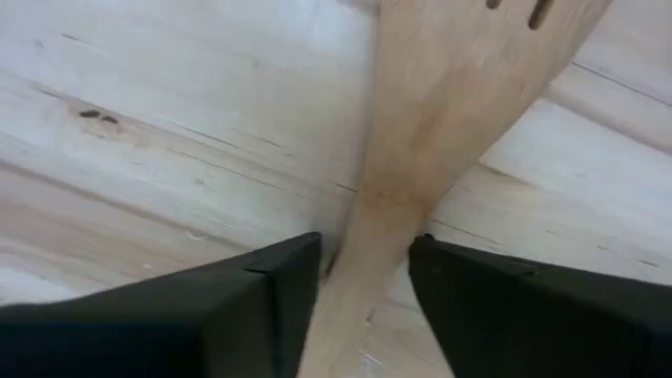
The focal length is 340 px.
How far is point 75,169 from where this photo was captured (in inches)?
3.73

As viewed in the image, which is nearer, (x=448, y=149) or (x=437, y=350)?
(x=448, y=149)

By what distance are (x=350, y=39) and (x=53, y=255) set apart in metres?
0.107

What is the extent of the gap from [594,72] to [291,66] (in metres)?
0.082

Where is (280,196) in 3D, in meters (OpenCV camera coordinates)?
(-0.016, 0.002, 0.098)

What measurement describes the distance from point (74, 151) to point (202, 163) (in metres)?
0.035

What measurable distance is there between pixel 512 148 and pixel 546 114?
1.3cm

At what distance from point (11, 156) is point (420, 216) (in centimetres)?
11.6

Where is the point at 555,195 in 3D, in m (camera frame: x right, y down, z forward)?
(0.065, 0.002, 0.100)

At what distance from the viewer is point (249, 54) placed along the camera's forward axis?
0.288 feet

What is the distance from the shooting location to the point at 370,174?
9.6cm

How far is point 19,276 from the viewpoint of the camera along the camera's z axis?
0.337 feet

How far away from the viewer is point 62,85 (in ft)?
0.291

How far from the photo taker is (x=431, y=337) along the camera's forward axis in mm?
113

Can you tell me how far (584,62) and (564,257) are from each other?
58mm

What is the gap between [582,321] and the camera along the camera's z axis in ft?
0.158

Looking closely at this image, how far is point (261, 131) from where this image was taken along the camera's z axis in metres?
0.093

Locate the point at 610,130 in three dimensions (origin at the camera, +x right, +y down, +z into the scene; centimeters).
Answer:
(7.8, -1.7, 9.5)

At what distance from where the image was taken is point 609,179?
99mm
